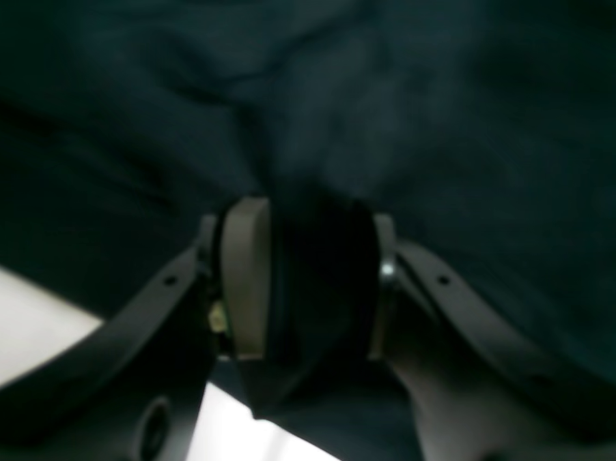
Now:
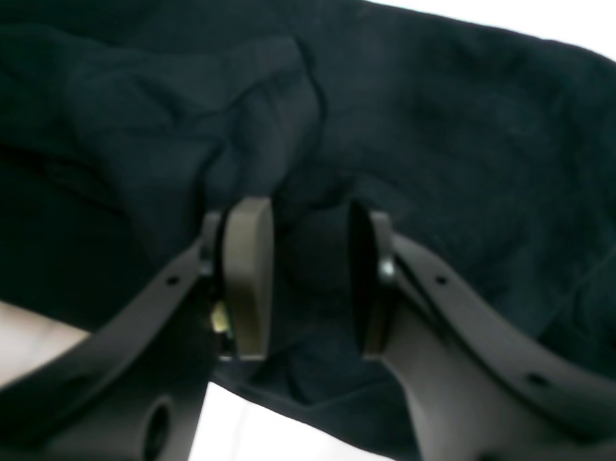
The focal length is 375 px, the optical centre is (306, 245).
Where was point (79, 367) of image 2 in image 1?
on the gripper
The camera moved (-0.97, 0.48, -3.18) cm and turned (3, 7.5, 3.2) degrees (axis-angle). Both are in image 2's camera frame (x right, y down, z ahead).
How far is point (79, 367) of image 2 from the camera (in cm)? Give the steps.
In image 1: it moves with the camera, so can't triangulate
Depth by eye ≈ 5.9 cm
